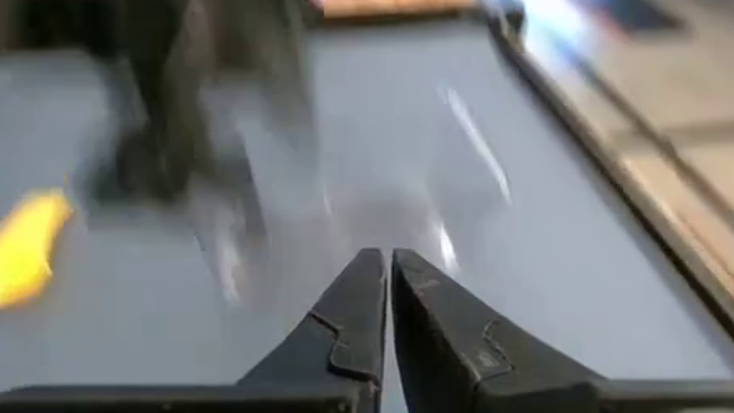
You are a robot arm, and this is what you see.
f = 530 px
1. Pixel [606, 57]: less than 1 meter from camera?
no
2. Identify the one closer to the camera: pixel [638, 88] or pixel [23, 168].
pixel [23, 168]
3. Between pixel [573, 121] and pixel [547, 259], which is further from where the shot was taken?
pixel [573, 121]
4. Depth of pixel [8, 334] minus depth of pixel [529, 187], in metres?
-0.144 meters
